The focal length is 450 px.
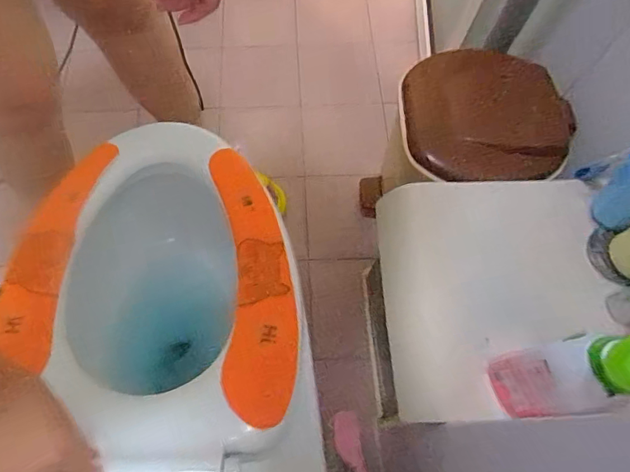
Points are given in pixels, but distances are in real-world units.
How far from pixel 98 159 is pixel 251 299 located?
0.27 meters

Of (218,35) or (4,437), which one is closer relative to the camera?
(4,437)

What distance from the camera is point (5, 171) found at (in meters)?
0.59

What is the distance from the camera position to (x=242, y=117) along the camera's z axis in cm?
106.2

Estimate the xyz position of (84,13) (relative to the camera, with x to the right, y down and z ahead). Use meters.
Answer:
(-0.333, -0.322, 0.599)

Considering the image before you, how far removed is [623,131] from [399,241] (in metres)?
0.41

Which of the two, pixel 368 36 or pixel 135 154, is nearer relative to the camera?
pixel 135 154

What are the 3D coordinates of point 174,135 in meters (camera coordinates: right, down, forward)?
(-0.195, -0.139, 0.593)

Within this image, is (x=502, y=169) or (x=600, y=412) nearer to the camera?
(x=600, y=412)

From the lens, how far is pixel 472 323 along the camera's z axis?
56.6 centimetres

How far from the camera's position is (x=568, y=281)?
1.967 ft

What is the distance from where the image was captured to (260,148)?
102.9cm

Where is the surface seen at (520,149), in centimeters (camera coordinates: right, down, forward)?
(29.9, -12.9, 69.1)

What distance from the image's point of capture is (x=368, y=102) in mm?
1096

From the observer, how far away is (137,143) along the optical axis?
58.5 centimetres

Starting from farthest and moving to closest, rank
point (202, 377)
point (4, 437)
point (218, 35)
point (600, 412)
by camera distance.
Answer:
1. point (218, 35)
2. point (202, 377)
3. point (600, 412)
4. point (4, 437)

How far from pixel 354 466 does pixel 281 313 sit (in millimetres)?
365

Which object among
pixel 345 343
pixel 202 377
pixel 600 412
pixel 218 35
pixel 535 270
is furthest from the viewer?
pixel 218 35

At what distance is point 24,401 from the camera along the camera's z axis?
1.122ft

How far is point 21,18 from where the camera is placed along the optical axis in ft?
1.81

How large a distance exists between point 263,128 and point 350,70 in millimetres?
298

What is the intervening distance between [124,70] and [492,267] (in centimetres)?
63.2

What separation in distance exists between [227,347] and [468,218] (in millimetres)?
383
